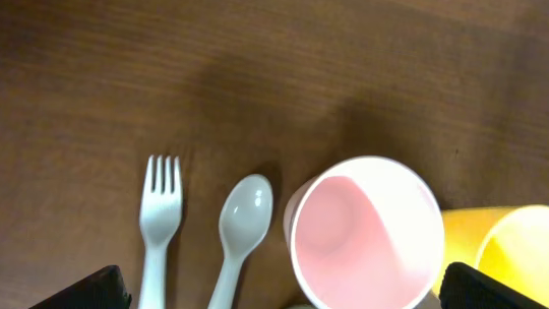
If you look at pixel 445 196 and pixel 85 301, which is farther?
pixel 445 196

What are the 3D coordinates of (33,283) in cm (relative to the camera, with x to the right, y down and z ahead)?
(-15.3, 8.2, 21.1)

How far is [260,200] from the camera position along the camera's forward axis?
0.228 metres

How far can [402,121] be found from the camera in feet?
0.816

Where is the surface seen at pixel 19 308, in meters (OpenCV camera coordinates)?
(-0.160, 0.097, 0.209)

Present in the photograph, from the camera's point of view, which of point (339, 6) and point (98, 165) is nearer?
point (98, 165)

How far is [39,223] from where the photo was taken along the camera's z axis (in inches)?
8.47

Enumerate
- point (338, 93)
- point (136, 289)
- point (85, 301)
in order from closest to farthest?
point (85, 301) < point (136, 289) < point (338, 93)

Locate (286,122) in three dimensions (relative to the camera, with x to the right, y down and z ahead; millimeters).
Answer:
(9, -23, 239)

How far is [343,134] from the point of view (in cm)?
24.3

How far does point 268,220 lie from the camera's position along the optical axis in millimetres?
227

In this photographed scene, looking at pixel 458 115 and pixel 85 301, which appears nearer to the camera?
pixel 85 301

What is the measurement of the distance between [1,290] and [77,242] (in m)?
0.052

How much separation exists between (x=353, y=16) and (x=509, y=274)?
8.27 inches

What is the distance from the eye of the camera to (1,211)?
0.213 metres

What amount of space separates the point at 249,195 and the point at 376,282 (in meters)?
0.099

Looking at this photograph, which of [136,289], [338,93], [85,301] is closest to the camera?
[85,301]

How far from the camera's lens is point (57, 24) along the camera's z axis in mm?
227

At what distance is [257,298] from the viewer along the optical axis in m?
0.226

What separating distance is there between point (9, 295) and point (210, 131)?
0.532ft

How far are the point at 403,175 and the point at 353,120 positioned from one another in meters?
0.096

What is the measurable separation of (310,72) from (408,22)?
0.090m

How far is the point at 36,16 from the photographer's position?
22.6cm
